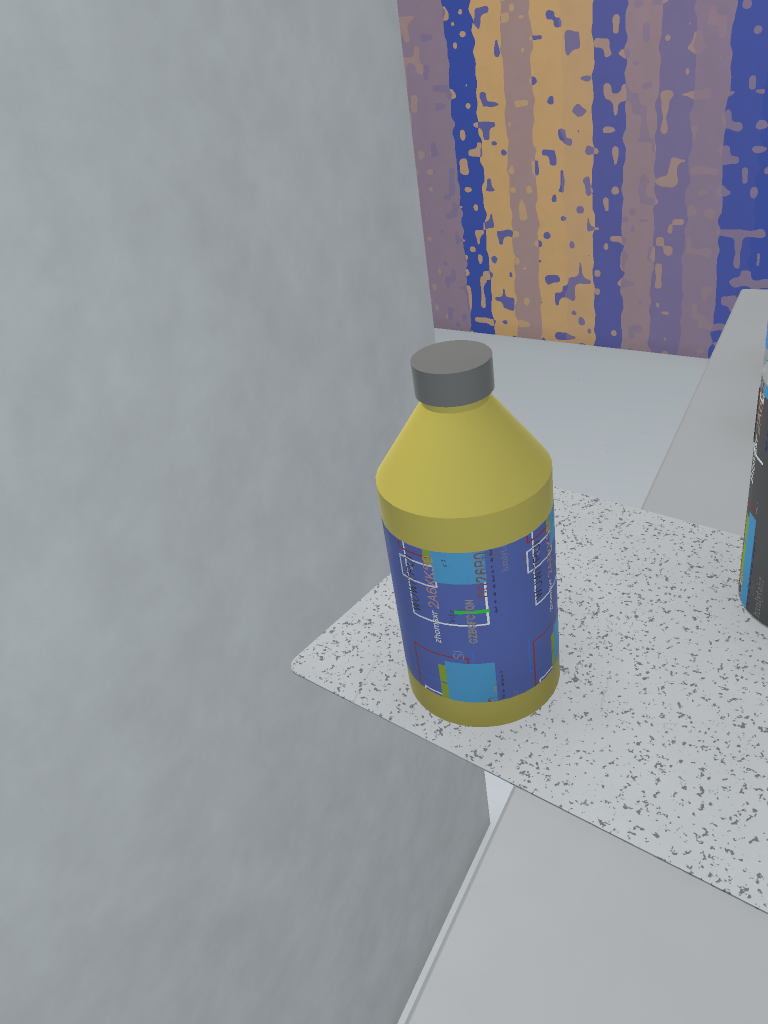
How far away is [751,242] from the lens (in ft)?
7.938

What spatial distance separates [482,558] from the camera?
1.038ft

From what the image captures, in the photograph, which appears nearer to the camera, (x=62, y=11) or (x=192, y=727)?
(x=62, y=11)

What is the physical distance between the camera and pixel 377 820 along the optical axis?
0.982 meters

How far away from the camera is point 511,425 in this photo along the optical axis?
317mm

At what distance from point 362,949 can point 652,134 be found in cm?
227.3

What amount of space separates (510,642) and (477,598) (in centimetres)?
2.8

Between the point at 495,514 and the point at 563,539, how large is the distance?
17.4cm

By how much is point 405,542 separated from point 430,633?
0.044 m

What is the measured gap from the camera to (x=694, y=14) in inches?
86.88

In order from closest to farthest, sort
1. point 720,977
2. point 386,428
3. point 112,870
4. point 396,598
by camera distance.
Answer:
point 720,977
point 396,598
point 112,870
point 386,428

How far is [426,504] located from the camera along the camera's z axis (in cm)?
31.1

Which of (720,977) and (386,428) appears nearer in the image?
(720,977)

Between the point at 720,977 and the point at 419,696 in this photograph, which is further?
the point at 419,696

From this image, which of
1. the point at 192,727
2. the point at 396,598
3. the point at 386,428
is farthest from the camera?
the point at 386,428

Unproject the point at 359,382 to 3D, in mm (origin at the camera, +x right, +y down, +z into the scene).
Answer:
(-23, -121, 795)

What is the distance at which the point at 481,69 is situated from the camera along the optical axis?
259.7 centimetres

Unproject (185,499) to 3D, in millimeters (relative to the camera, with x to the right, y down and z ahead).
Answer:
(-141, -9, 604)

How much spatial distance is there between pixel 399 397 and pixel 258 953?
55.1 centimetres

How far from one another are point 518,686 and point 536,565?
0.192 ft

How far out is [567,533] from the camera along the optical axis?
47.4cm

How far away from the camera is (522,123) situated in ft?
8.572

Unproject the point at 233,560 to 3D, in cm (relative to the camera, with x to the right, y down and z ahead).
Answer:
(-11.8, 3.8, 66.5)
